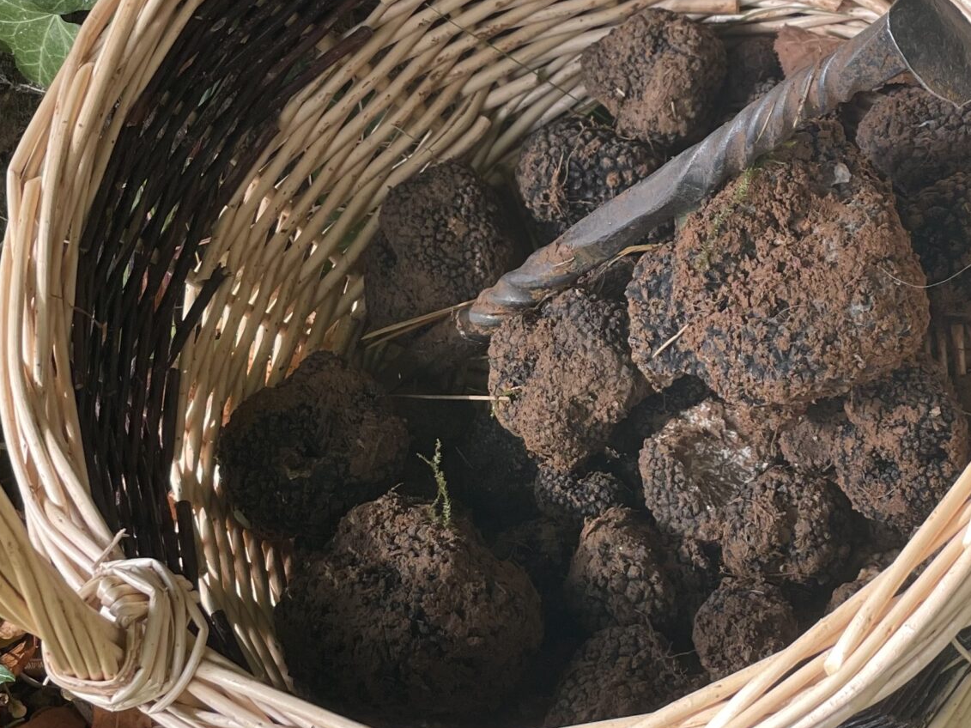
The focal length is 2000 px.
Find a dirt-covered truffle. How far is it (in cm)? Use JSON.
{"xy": [784, 282], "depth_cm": 48.1}
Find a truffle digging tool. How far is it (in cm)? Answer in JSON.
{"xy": [760, 132], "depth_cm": 48.5}
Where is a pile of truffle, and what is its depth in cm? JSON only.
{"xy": [634, 400], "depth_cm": 52.8}
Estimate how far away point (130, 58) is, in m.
0.489
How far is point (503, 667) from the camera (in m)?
0.508
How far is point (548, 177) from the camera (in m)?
0.554
